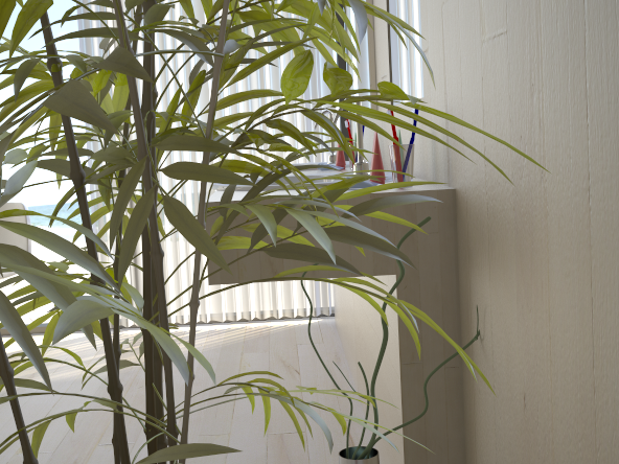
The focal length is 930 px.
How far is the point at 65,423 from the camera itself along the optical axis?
3.06 meters

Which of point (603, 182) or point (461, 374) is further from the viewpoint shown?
point (461, 374)

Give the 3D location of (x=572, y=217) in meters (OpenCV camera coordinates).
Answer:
(0.34, -0.02, 1.19)

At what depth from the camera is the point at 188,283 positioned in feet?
14.6

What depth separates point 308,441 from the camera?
2755 mm

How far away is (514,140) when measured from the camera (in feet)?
4.76

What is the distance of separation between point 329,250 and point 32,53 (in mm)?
510

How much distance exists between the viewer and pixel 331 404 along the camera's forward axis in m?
3.11

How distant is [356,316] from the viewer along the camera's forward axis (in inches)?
123

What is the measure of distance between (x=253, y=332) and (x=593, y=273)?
329 cm

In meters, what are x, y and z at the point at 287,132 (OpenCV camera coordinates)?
(-0.02, -0.09, 0.82)

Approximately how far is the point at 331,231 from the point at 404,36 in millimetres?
1874

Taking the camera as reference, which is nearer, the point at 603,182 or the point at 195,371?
the point at 603,182

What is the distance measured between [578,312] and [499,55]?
1.69 ft

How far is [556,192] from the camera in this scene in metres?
1.25

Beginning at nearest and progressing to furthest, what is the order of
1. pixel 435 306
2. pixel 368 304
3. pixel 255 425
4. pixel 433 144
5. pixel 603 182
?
pixel 603 182
pixel 435 306
pixel 433 144
pixel 368 304
pixel 255 425

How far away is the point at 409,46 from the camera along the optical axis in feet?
8.24

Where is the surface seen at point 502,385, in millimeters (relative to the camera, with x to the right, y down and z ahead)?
(339, 269, 1632)

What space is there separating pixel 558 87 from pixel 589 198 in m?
0.18

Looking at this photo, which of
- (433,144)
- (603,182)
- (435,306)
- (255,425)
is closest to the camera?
(603,182)

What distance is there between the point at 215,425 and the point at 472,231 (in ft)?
4.70

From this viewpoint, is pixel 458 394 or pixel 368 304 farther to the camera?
pixel 368 304

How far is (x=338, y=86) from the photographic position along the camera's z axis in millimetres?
604
